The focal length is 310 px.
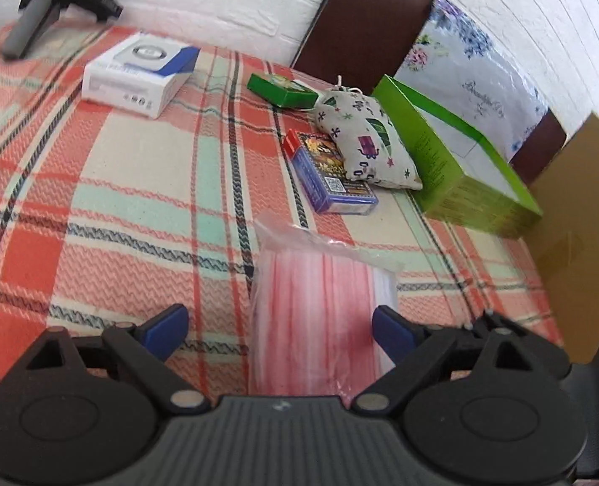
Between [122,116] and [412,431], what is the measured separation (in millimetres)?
259

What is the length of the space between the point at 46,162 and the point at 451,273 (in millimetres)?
337

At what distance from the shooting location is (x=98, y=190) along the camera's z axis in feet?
0.511

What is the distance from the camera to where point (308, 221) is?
228 millimetres

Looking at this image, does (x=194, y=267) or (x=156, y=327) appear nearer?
(x=156, y=327)

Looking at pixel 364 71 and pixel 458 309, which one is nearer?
pixel 458 309

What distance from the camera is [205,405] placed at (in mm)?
60

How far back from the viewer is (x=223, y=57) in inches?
14.09

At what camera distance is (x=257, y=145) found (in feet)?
0.836

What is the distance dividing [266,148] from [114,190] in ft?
0.445

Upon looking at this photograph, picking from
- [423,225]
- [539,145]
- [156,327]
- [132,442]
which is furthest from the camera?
[539,145]

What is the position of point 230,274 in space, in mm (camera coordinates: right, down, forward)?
(-38, 17, 170)

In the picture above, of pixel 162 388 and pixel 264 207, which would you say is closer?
pixel 162 388

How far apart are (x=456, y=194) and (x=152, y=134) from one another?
28.4cm

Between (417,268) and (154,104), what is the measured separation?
25.0 cm

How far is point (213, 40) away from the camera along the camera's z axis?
0.400m

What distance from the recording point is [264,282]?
15.5 cm

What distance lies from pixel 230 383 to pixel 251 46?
478mm

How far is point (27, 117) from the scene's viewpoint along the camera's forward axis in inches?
6.18

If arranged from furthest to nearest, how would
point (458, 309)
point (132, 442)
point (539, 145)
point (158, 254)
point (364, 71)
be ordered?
point (539, 145) > point (364, 71) > point (458, 309) > point (158, 254) > point (132, 442)

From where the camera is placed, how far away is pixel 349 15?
0.391 m

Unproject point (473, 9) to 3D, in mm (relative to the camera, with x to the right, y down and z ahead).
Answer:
(336, -431, 395)

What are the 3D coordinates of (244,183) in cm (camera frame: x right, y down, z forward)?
(-3.9, -4.3, 22.0)
